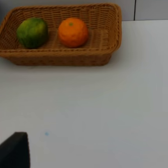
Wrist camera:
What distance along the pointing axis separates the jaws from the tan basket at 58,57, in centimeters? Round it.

40 cm.

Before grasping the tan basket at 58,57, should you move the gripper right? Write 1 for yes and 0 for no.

0

